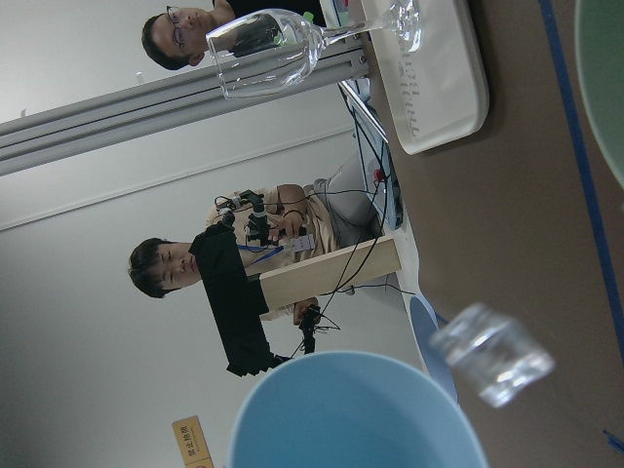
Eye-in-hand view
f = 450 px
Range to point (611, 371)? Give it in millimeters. about 298 millimeters
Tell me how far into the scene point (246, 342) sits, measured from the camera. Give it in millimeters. about 1257 millimeters
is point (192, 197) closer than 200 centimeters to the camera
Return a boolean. false
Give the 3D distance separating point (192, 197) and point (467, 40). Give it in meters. about 2.273 meters
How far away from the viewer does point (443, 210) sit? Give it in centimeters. about 51.7 centimeters
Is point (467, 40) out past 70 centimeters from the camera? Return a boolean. false
